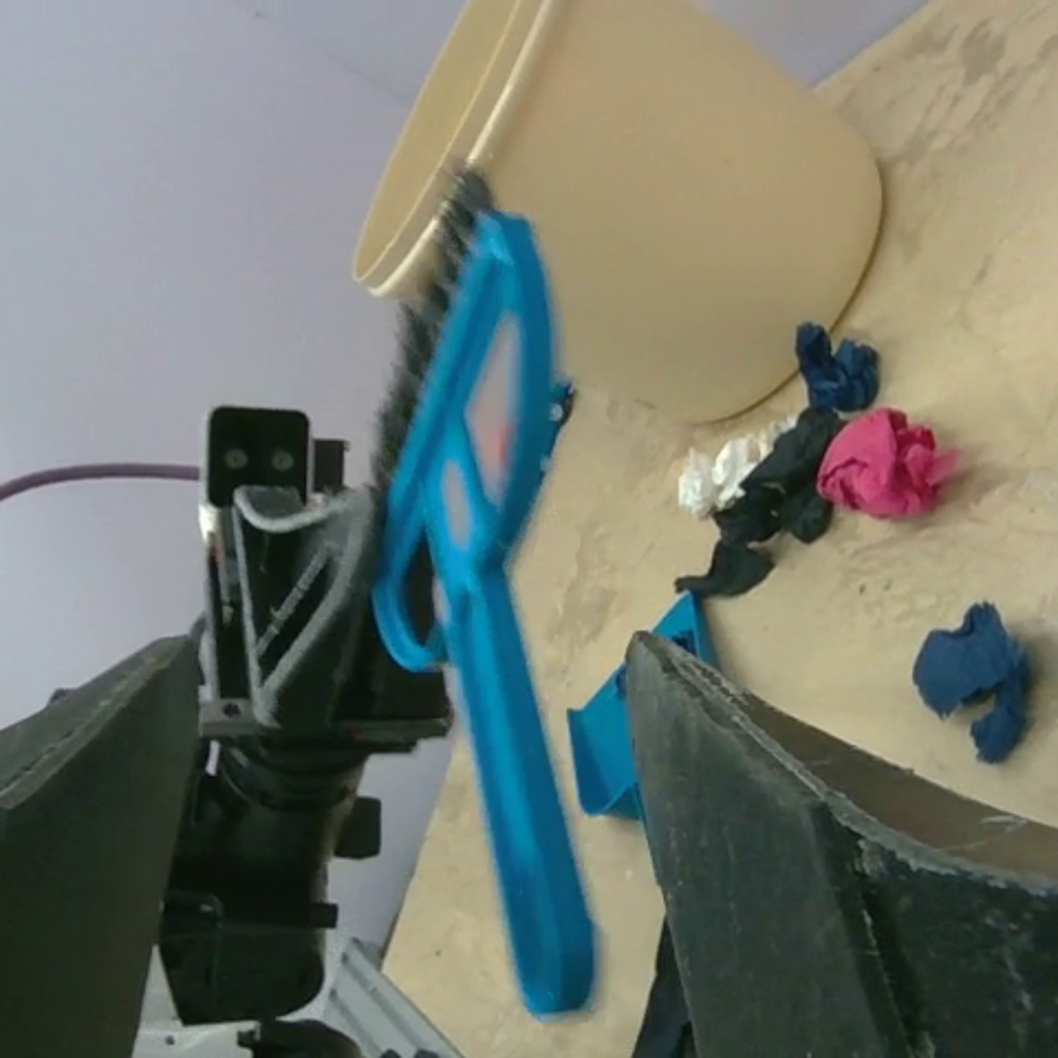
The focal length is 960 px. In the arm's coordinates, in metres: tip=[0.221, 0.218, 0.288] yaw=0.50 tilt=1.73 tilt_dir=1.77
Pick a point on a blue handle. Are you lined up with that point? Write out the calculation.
Blue handle: pixel (523, 816)
Going straight down, the gripper lands: right of the image
Offset right in the image ≈ -0.009 m
Offset up in the image ≈ -0.001 m
Image right, in the arm's axes = (cos(yaw), sin(yaw)) = (cos(0.50), sin(0.50)) = (0.878, 0.479)
Image up, in the arm's axes = (-sin(yaw), cos(yaw)) = (-0.479, 0.878)
Move = offset right × image right + offset up × image up = -0.009 × (0.878, 0.479) + (-0.001) × (-0.479, 0.878) = (-0.007, -0.005) m
New position = tip + move = (0.221, 0.218) + (-0.007, -0.005) = (0.214, 0.213) m
Distance to move = √((-0.007)² + (-0.005)²) = 0.009 m
Lined up (within 0.02 m)? 0.009 < 0.02, so yes
